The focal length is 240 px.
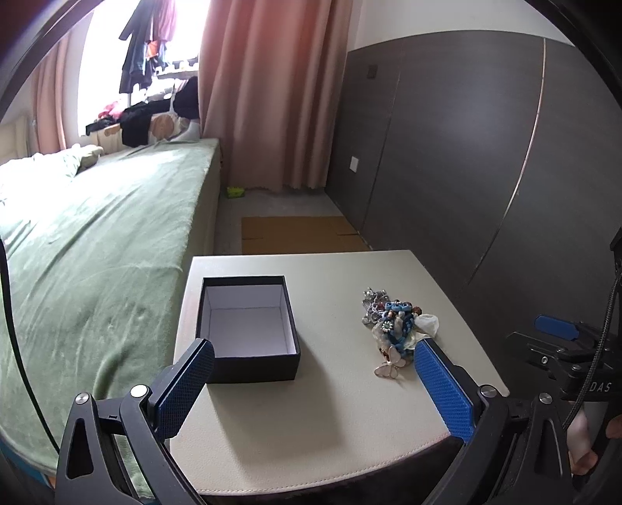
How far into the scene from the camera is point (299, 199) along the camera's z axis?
5.482ft

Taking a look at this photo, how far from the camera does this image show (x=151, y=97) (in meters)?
1.36

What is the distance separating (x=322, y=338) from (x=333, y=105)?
5.339 feet

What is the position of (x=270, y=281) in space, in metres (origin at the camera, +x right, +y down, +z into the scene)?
(-0.052, 0.014, 0.292)

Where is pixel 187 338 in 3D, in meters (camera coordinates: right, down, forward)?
(-0.156, 0.085, 0.261)

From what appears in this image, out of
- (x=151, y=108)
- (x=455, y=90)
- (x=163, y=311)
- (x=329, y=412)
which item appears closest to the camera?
(x=329, y=412)

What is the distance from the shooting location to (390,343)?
277 millimetres

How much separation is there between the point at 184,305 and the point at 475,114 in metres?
0.92

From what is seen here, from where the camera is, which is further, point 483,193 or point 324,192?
point 324,192

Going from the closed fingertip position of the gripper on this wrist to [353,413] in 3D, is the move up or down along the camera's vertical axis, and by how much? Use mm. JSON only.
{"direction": "down", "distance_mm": 119}

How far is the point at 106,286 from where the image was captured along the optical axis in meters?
0.29

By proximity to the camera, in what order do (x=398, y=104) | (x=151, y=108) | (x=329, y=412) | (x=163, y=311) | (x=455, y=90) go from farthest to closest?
(x=151, y=108)
(x=398, y=104)
(x=455, y=90)
(x=163, y=311)
(x=329, y=412)

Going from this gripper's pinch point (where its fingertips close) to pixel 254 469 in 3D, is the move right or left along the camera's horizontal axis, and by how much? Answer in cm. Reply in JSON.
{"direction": "left", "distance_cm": 5.3}

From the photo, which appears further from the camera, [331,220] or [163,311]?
[331,220]

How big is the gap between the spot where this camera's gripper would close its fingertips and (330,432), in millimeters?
149

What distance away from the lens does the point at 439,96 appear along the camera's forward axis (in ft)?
2.06

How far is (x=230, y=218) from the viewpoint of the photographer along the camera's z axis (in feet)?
4.44

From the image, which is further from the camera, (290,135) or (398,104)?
(290,135)

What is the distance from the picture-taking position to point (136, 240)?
39.8cm

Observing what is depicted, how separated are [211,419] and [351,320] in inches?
8.76

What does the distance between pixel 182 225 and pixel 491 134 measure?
88.7 centimetres

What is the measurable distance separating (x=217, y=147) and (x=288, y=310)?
128.5 centimetres

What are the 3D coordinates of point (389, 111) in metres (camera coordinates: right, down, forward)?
(0.373, -0.768, 0.933)

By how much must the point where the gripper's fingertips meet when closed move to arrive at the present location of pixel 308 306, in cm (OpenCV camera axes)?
(-0.6, 1.7, 20.7)

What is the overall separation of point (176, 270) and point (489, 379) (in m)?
0.53

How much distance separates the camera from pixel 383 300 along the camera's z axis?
364 millimetres

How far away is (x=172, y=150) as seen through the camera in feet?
3.30
